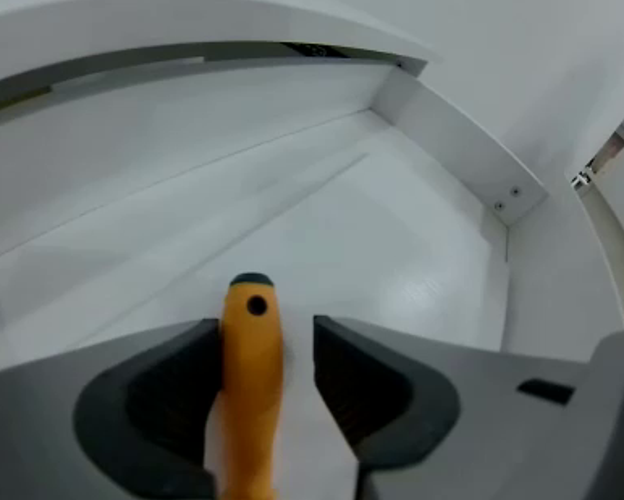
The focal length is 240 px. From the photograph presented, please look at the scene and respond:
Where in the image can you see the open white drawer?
(154, 225)

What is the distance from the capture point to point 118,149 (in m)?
0.099

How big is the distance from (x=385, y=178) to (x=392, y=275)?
0.114 m

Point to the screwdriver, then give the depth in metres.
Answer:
(251, 389), 0.097 metres

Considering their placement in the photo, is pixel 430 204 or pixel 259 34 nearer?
pixel 259 34

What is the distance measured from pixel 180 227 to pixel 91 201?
0.192 feet

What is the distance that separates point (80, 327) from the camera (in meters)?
0.088

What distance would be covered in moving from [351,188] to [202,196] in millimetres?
129

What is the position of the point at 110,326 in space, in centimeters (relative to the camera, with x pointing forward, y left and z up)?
(9.6, 9.6, -4.2)

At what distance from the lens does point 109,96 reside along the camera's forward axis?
0.243 ft

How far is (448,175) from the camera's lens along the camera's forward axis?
309 mm

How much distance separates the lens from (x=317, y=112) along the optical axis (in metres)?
0.233

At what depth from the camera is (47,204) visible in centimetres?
8.4

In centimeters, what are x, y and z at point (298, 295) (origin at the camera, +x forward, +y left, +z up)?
(14.7, 0.8, -2.7)

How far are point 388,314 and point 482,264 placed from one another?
0.463 ft

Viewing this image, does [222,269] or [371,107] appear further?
[371,107]

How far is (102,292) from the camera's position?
0.332ft

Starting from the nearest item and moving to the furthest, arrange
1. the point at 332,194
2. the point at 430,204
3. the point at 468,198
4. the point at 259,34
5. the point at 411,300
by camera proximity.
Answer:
the point at 259,34 → the point at 411,300 → the point at 332,194 → the point at 430,204 → the point at 468,198

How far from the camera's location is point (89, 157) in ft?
0.289
